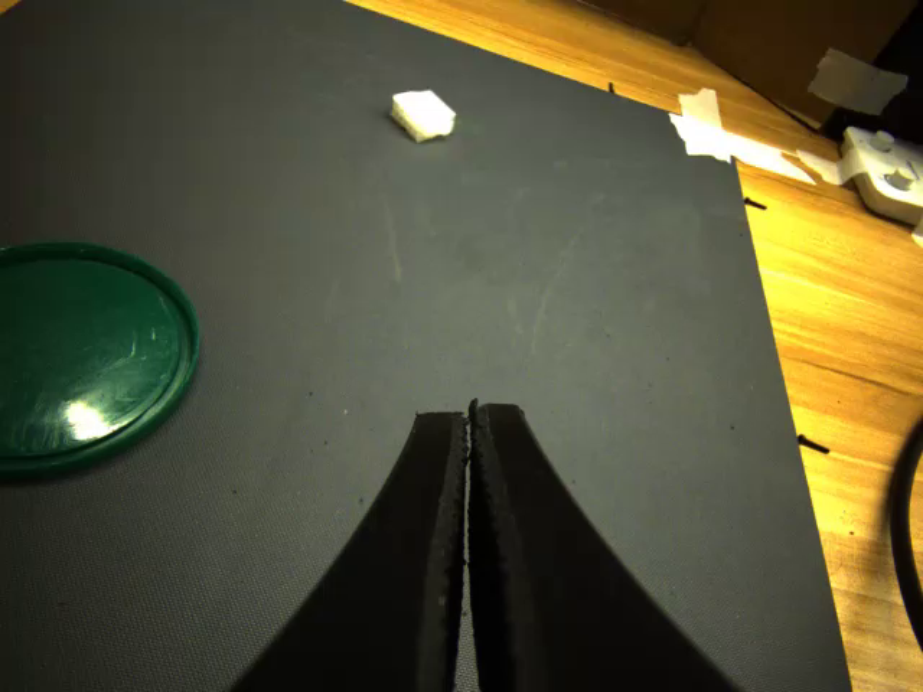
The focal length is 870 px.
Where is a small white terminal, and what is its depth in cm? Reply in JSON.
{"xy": [421, 114], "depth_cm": 37.8}
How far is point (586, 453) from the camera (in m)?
0.301
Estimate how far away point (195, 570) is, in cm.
23.7
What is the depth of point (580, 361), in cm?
32.6
